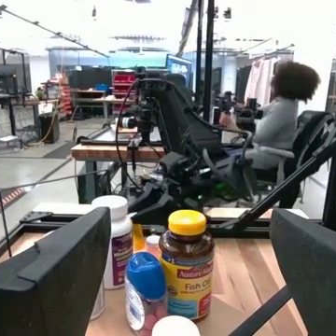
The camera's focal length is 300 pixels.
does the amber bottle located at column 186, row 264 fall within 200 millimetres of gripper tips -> No.
